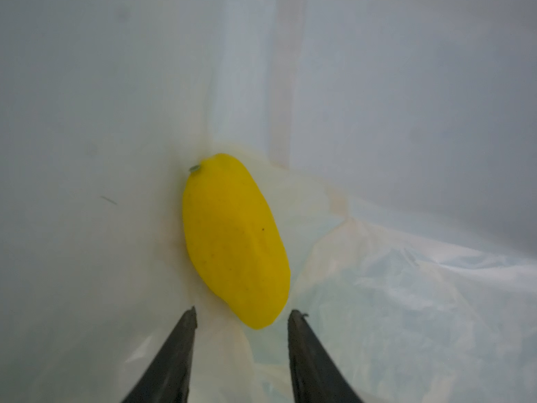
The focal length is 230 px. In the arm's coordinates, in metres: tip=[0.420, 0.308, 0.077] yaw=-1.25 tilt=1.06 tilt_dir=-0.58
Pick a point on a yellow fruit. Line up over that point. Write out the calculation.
Yellow fruit: pixel (233, 240)
Spot straight below the gripper: (155, 294)
Gap right in the picture ≈ 0.020 m
Gap up in the picture ≈ 0.027 m
Picture right, in the arm's axes = (cos(yaw), sin(yaw)) = (cos(-1.25), sin(-1.25)) = (0.315, -0.949)
Picture up, in the arm's axes = (-sin(yaw), cos(yaw)) = (0.949, 0.315)
Move = gap right × picture right + gap up × picture up = 0.020 × (0.315, -0.949) + 0.027 × (0.949, 0.315) = (0.032, -0.010) m
Goal = tip + move = (0.420, 0.308) + (0.032, -0.010) = (0.452, 0.298) m
Length of the move = √(0.032² + (-0.010)²) = 0.034 m
Lined up before moving (within 0.02 m)? 0.034 ≥ 0.02, so no
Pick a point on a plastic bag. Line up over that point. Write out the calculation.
Plastic bag: pixel (36, 151)
Spot straight below the gripper: (155, 294)
Gap right in the picture ≈ -0.055 m
Gap up in the picture ≈ 0.064 m
Picture right, in the arm's axes = (cos(yaw), sin(yaw)) = (cos(-1.25), sin(-1.25)) = (0.315, -0.949)
Picture up, in the arm's axes = (-sin(yaw), cos(yaw)) = (0.949, 0.315)
Move = gap right × picture right + gap up × picture up = -0.055 × (0.315, -0.949) + 0.064 × (0.949, 0.315) = (0.043, 0.072) m
Goal = tip + move = (0.420, 0.308) + (0.043, 0.072) = (0.463, 0.380) m
Length of the move = √(0.043² + 0.072²) = 0.084 m
Lined up before moving (within 0.02 m)? 0.084 ≥ 0.02, so no
